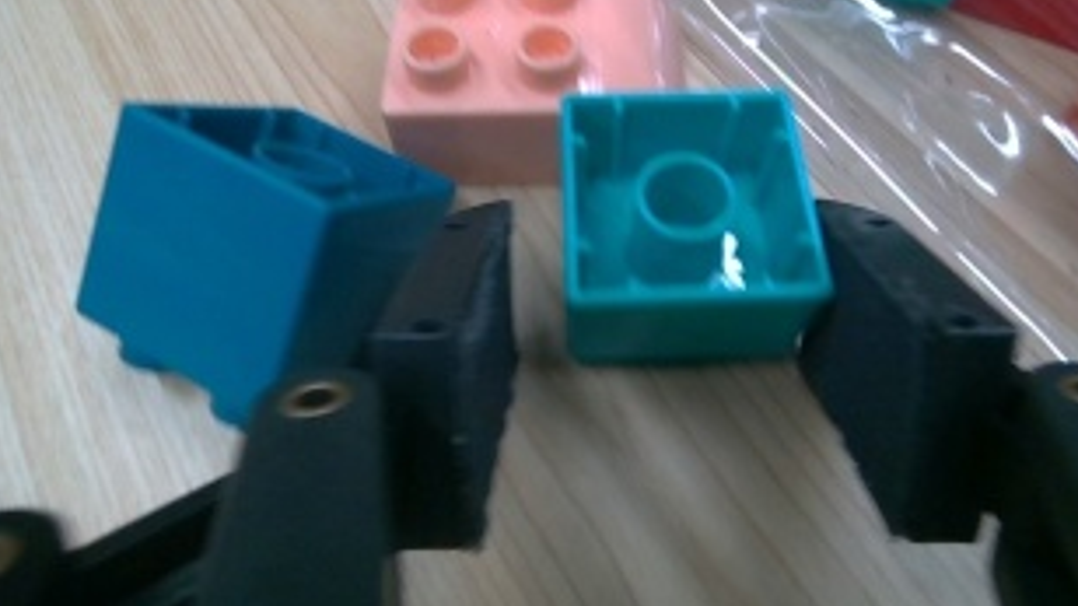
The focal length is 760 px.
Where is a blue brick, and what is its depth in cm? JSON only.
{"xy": [232, 250], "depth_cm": 8.7}
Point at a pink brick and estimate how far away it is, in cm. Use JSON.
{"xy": [533, 50], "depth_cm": 11.1}
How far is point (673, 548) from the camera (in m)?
0.10
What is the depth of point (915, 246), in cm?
7.9
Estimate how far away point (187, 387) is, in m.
0.10
